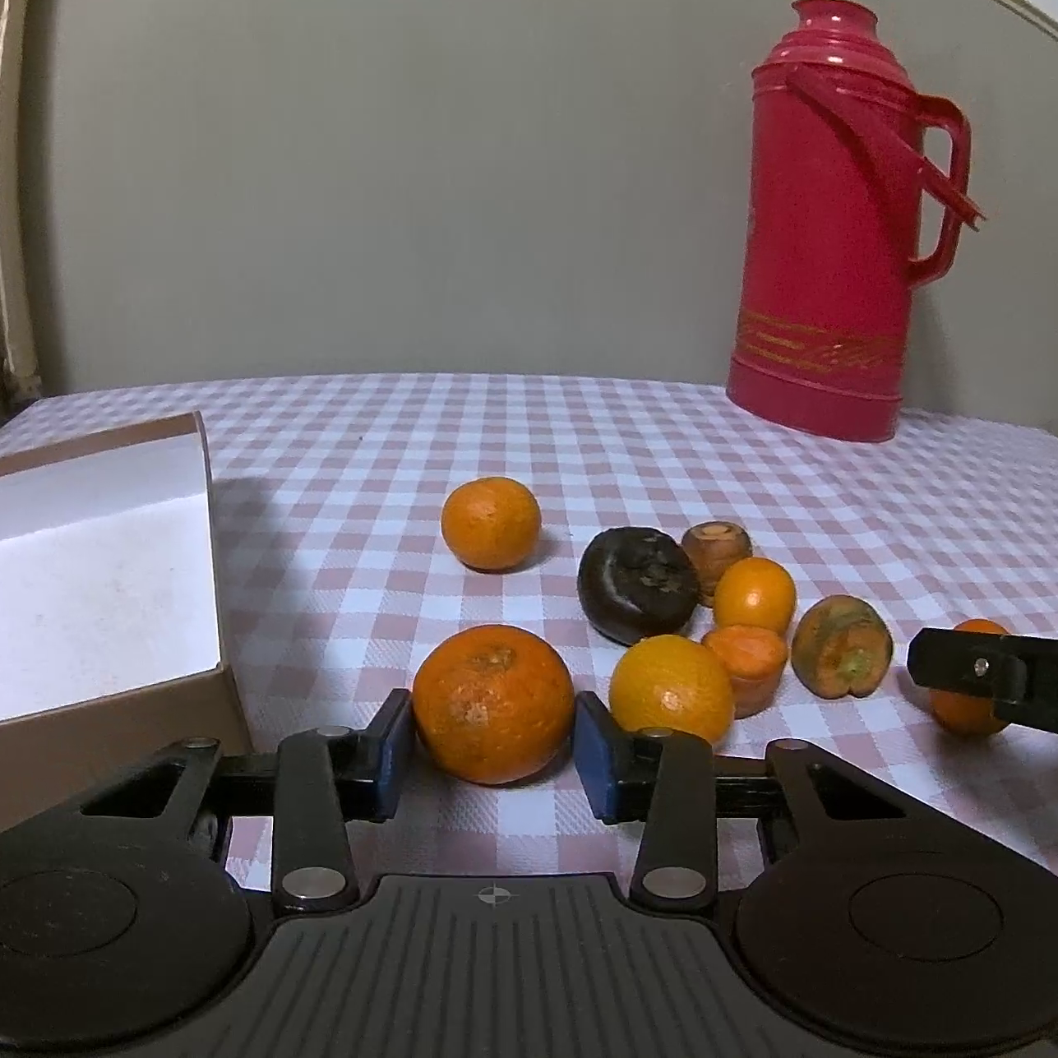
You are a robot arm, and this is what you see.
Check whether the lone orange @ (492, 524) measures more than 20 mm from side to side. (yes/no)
yes

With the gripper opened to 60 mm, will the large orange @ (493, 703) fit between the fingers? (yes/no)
yes

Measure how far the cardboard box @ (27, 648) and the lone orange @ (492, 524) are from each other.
190 mm

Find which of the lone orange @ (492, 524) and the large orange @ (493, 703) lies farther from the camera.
the lone orange

